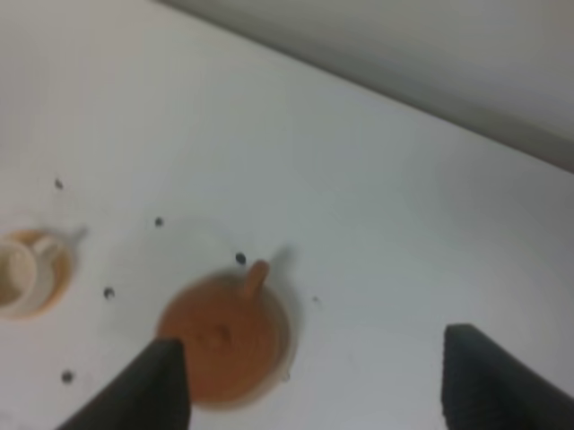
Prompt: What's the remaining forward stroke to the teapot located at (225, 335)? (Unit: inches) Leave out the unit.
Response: 8.8

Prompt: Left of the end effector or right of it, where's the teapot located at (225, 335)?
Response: left

